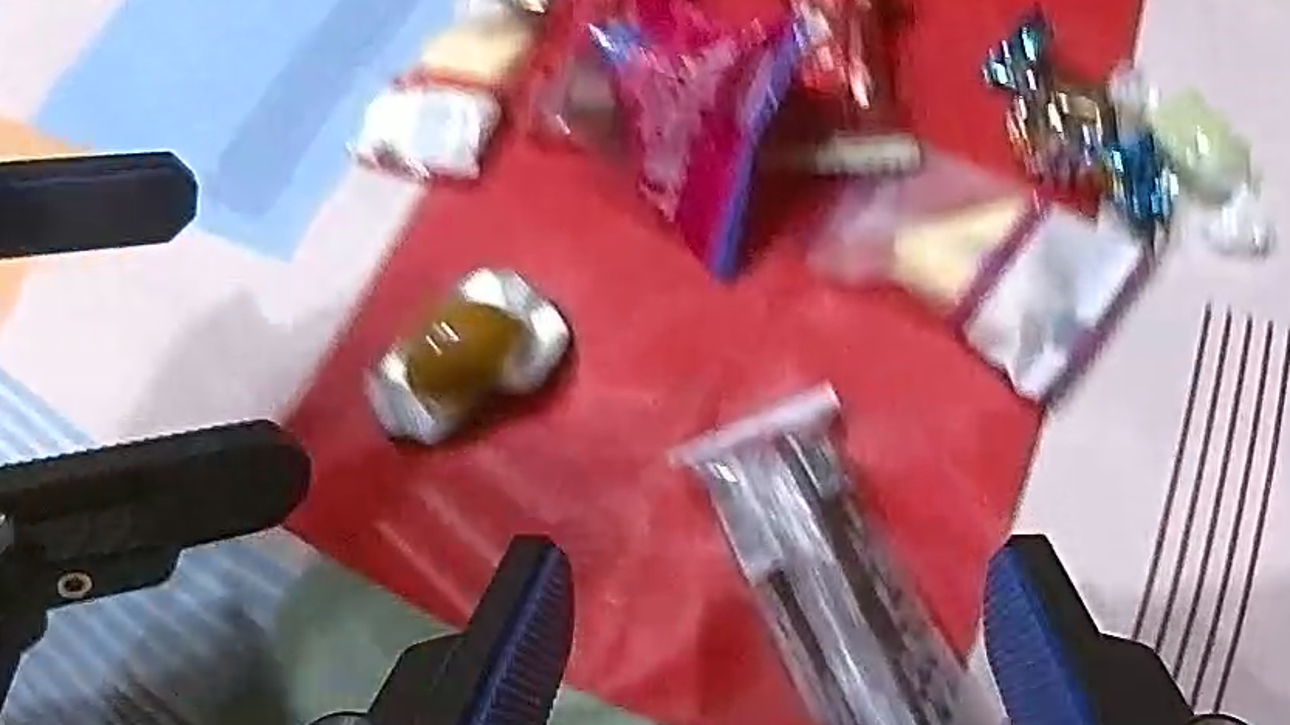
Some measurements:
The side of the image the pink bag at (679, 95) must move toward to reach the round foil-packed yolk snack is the left.
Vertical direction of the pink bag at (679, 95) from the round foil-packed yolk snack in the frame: up
